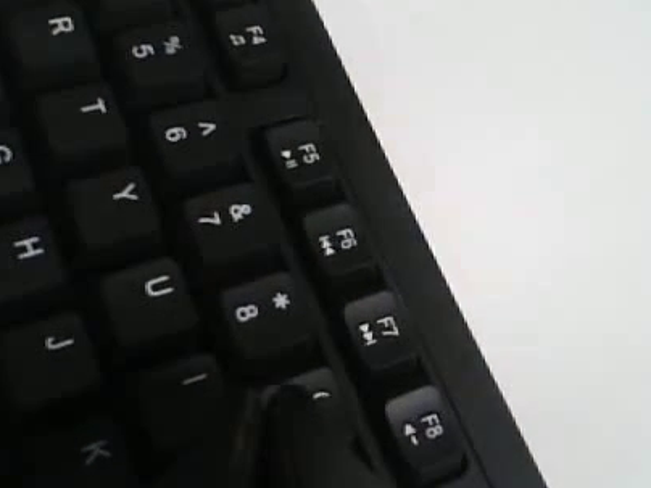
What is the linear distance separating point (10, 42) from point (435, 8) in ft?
0.355

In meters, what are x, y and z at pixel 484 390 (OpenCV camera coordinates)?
(0.029, 0.027, 0.151)

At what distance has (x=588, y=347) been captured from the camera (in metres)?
0.185

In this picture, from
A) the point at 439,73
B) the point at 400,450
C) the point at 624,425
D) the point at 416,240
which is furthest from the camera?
the point at 439,73

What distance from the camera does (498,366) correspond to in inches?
6.93

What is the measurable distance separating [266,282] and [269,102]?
0.136 feet

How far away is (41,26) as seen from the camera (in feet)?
0.499

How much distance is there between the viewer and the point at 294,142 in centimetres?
15.8

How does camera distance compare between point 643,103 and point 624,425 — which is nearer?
point 624,425

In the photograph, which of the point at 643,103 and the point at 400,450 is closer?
the point at 400,450

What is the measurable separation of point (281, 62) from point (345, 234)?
0.040 meters

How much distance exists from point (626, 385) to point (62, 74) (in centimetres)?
13.8

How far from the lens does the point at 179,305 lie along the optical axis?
0.138 meters

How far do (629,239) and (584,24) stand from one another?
6.1 centimetres

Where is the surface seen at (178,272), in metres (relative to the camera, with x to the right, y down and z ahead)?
(-0.026, 0.005, 0.140)

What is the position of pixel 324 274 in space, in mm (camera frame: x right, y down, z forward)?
(0, 6, 148)

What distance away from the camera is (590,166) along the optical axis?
20.4 cm

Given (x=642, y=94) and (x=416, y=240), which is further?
(x=642, y=94)

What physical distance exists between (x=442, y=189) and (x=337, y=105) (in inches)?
1.44

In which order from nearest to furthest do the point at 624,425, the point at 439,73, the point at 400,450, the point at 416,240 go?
1. the point at 400,450
2. the point at 416,240
3. the point at 624,425
4. the point at 439,73

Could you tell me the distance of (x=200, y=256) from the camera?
5.63 inches

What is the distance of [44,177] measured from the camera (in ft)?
0.467

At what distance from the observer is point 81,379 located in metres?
0.129
